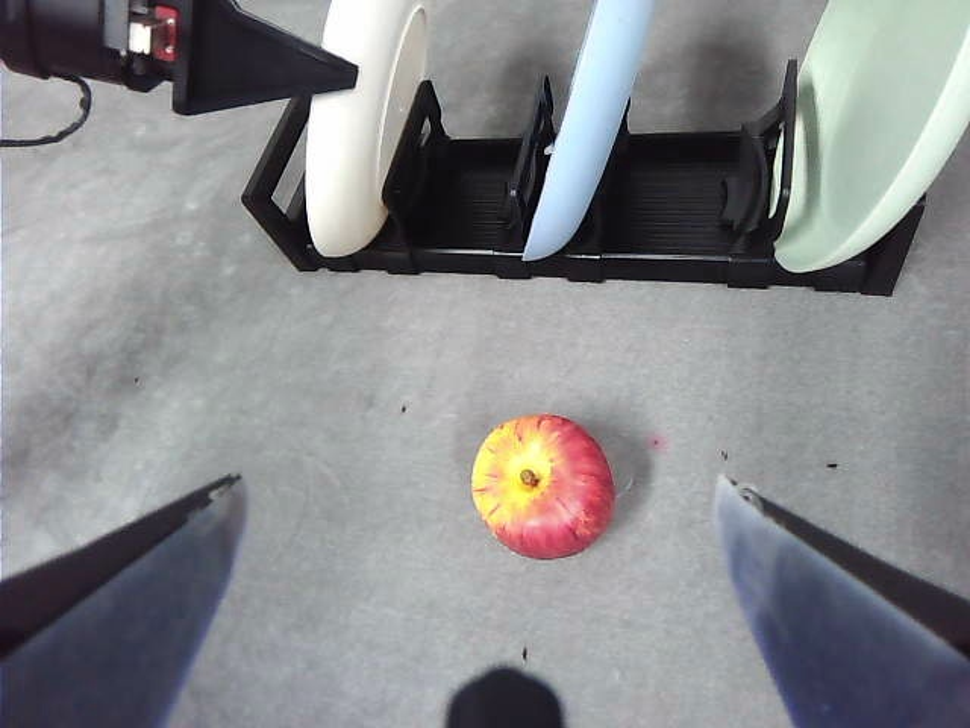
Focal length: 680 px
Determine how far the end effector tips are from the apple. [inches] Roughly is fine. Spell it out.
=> Eight inches
